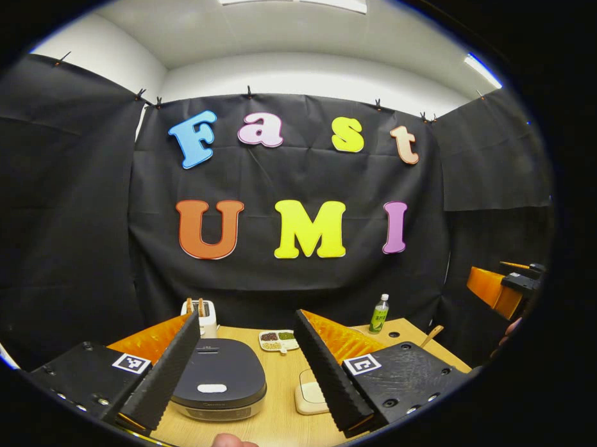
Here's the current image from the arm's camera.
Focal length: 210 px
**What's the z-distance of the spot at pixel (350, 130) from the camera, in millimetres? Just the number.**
983

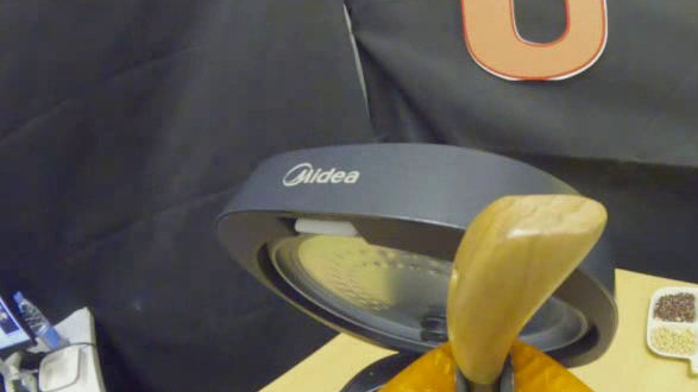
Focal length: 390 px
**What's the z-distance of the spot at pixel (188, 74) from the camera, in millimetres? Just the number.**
928

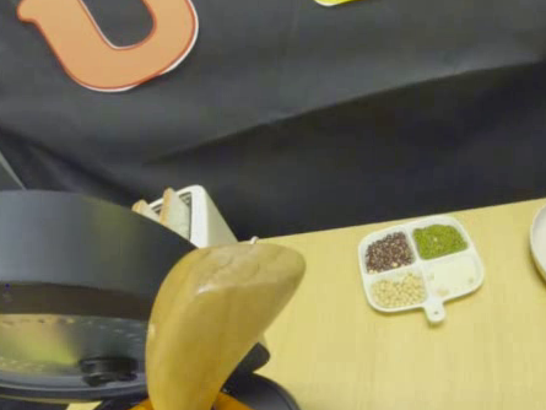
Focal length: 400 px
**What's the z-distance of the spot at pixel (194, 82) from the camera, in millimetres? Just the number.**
671

